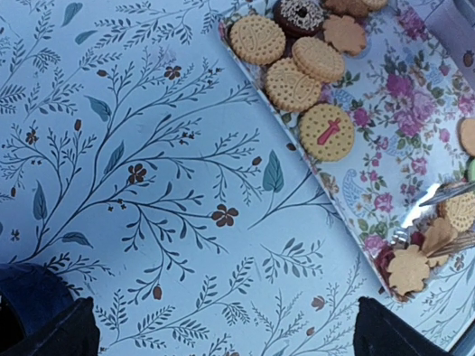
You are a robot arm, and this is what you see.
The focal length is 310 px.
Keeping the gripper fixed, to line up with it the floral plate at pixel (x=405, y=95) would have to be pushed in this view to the left.
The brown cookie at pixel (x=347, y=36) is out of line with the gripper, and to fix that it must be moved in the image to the left.
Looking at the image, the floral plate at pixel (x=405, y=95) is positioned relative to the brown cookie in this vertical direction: down.
